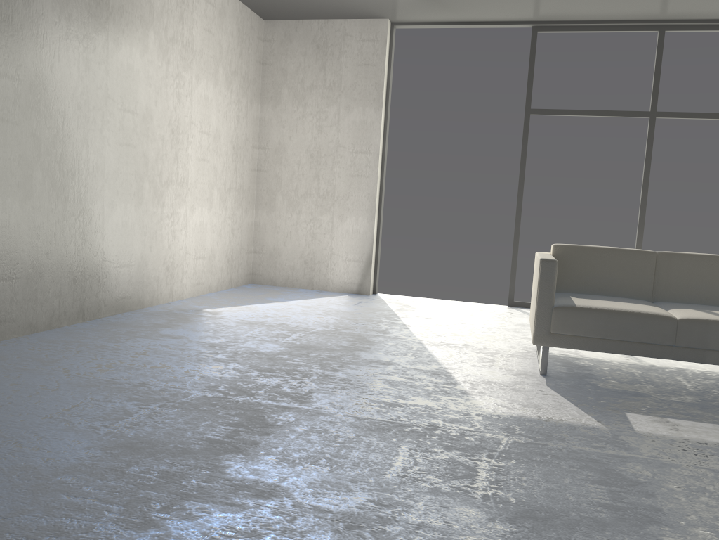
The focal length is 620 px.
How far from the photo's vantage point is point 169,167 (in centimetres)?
451

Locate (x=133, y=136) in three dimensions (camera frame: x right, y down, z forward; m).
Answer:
(-1.47, -0.87, 4.06)

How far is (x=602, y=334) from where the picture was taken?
305 centimetres

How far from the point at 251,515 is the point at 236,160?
14.4ft

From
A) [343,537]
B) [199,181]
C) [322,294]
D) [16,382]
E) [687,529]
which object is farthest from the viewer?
[322,294]

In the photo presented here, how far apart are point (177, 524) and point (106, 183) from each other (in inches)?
112

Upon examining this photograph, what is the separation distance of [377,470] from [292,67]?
15.5ft

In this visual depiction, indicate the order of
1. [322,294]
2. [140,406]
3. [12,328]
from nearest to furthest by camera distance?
[140,406] < [12,328] < [322,294]

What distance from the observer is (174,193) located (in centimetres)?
460

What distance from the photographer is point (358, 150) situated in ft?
18.8

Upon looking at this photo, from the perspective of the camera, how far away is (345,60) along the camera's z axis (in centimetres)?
570

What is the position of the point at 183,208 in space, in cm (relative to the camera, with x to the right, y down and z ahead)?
(-134, -47, 475)

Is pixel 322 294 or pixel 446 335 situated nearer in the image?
pixel 446 335

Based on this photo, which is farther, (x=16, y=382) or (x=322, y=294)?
(x=322, y=294)

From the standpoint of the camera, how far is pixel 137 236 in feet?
13.8

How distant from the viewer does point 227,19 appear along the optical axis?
517 centimetres

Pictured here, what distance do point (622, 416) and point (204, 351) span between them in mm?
1998

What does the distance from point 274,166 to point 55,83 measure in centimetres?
271

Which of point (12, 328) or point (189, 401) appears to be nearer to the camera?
point (189, 401)

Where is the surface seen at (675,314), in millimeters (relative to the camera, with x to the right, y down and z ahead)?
(1556, 220, 3070)

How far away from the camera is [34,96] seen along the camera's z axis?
3.21 metres

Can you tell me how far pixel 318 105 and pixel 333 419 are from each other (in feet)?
13.4

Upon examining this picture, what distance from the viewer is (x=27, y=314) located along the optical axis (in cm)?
330
